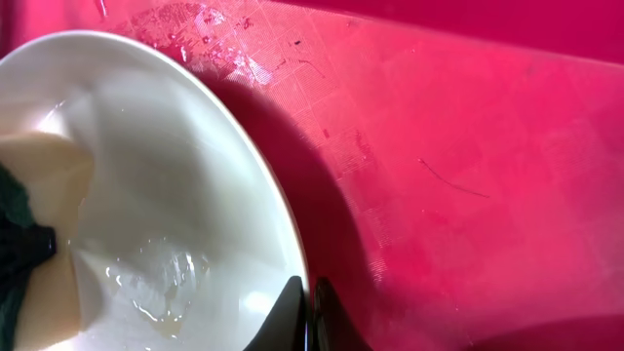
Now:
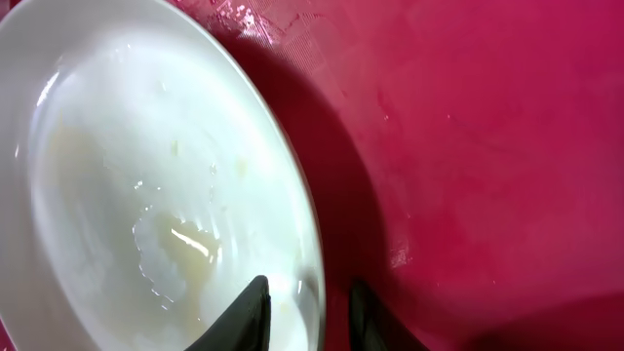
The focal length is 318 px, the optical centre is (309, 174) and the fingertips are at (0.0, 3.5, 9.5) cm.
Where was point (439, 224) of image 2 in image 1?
[410, 252]
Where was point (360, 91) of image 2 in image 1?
[340, 132]
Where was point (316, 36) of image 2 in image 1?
[301, 80]
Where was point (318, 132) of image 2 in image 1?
[300, 167]
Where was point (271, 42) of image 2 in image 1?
[259, 82]
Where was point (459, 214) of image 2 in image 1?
[429, 244]
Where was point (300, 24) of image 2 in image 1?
[286, 68]
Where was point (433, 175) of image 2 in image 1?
[406, 209]
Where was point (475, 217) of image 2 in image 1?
[443, 248]
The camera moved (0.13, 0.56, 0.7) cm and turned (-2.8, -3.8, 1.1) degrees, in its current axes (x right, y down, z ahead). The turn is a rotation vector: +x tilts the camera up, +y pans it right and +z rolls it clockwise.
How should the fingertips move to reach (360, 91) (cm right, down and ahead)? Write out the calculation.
In image 1: (340, 132)
Lens distortion: small
With the camera's turn undone = (340, 132) rotated by (2.8, 3.8, -1.1) degrees = (361, 115)
Disparity in y = 115 - 91 = 24 px
Pixels from centre = 115 - 174 = -59 px
Depth = (focal length * move down - pixels from centre * move ahead) / disparity = (318 * 0.56 - (-59) * 0.7) / 24 = (178.08 - (-41.3)) / 24 = 219.38 / 24 = 9.1 cm
Right of the camera = (x - centre x) * depth / focal length = (360 - 309) * 9.1 / 318 = 1.5 cm
Down from the camera = (y - centre y) * depth / focal length = (91 - 174) * 9.1 / 318 = -2.4 cm
Offset = (right, down, depth) - fingertips = (1.5, -2.4, 9.1) - (0.0, 3.5, 9.5) = (1.5, -5.9, -0.4) cm
Between the fingers? no
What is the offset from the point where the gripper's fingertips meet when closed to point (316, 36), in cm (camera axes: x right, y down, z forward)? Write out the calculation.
In image 1: (301, 80)
Lens distortion: small
With the camera's turn undone = (301, 80) rotated by (2.8, 3.8, -1.1) degrees = (320, 63)
Disparity in y = 63 - 36 = 27 px
Pixels from centre = 63 - 174 = -111 px
Depth = (focal length * move down - pixels from centre * move ahead) / disparity = (318 * 0.56 - (-111) * 0.7) / 27 = (178.08 - (-77.7)) / 27 = 255.78 / 27 = 9.5 cm
Right of the camera = (x - centre x) * depth / focal length = (316 - 309) * 9.5 / 318 = 0.2 cm
Down from the camera = (y - centre y) * depth / focal length = (36 - 174) * 9.5 / 318 = -4.1 cm
Offset = (right, down, depth) - fingertips = (0.2, -4.1, 9.5) - (0.0, 3.5, 9.5) = (0.2, -7.6, 0.0) cm
Between the fingers? no
